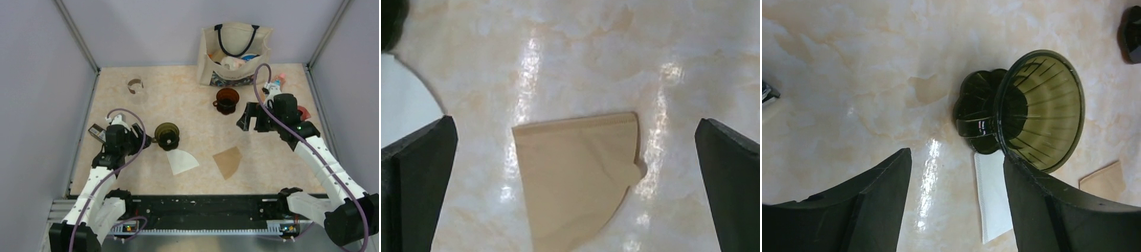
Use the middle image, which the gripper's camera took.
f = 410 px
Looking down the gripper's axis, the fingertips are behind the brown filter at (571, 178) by 7.3 centimetres.
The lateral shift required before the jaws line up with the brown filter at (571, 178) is 0.9 centimetres left.
